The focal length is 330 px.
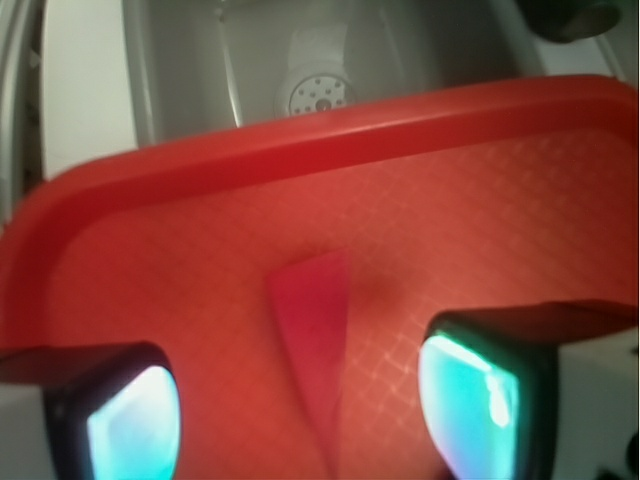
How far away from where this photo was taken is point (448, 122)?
4.65 inches

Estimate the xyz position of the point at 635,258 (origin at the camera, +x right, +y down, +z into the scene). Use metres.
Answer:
(0.138, 0.006, 0.123)

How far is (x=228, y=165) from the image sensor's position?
119 millimetres

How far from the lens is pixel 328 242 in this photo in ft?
0.409

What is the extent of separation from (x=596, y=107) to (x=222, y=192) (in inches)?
6.00

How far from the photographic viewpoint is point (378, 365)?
0.389 feet

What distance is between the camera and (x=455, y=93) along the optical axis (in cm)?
11.6

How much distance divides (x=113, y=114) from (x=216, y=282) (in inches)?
3.41

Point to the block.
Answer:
(312, 331)

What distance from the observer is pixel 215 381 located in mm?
119

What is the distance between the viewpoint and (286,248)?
0.410ft

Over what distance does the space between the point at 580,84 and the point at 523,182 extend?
44 millimetres

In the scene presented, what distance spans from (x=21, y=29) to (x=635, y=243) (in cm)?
30.2

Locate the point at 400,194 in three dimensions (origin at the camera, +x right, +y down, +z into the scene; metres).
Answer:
(0.037, -0.019, 0.127)

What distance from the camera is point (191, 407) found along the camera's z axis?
0.387 ft
